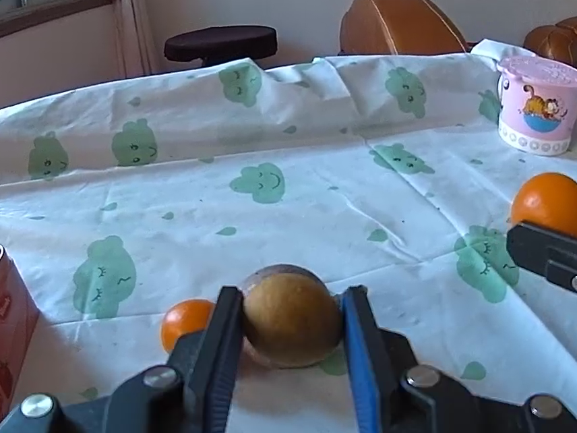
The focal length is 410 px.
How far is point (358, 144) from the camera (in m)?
0.39
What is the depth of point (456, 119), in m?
0.43
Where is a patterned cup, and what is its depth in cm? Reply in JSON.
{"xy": [540, 91], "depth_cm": 33.5}
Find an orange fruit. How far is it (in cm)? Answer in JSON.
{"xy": [552, 200], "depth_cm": 13.2}
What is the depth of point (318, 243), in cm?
26.1
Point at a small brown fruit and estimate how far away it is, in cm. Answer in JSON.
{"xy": [294, 325], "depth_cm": 10.3}
